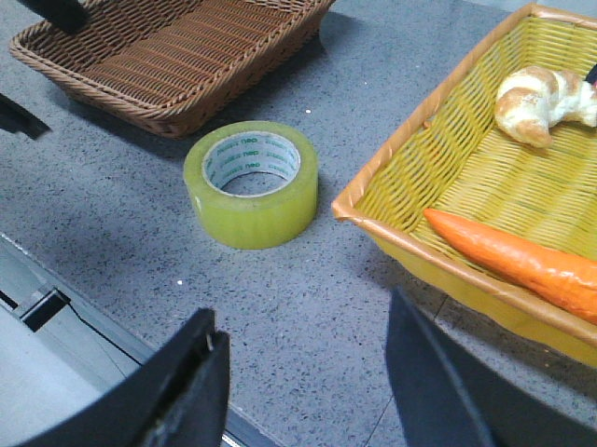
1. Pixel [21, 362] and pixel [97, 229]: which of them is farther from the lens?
Pixel [21, 362]
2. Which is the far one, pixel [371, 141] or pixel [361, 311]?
Pixel [371, 141]
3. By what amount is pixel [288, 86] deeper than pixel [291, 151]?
137 millimetres
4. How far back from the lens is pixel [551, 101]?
426 millimetres
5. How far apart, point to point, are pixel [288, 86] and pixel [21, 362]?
1092 millimetres
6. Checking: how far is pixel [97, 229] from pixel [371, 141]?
273 millimetres
